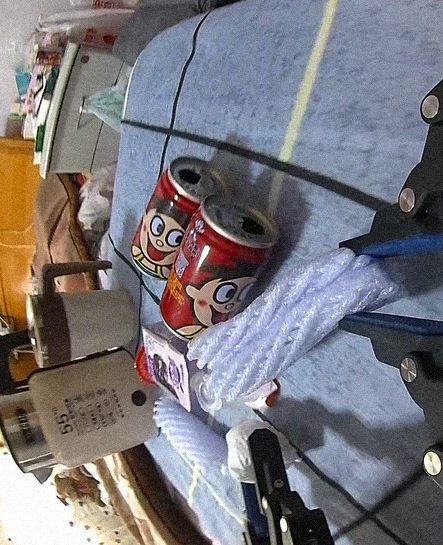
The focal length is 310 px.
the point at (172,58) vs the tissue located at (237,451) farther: point at (172,58)
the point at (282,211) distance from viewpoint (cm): 17.4
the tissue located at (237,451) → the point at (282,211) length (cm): 14.8
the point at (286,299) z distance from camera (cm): 12.6
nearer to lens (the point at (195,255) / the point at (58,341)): point at (195,255)
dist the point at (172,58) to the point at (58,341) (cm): 33.0
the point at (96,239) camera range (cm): 76.0
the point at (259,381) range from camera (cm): 14.1
